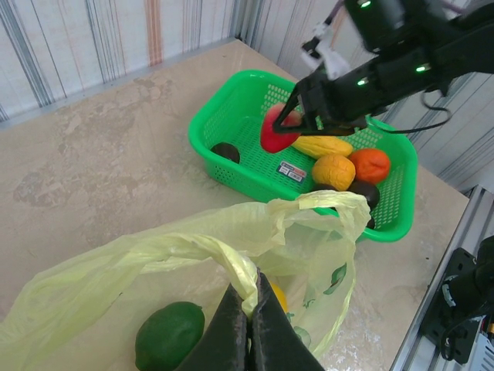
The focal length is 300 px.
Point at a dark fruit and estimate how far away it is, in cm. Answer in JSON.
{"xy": [371, 193], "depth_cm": 52.5}
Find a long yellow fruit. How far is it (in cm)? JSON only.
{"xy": [316, 147], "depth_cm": 58.4}
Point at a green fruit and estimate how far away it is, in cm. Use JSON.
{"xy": [172, 331], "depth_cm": 33.7}
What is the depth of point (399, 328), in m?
0.451
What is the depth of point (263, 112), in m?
0.647
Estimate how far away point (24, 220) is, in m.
0.435
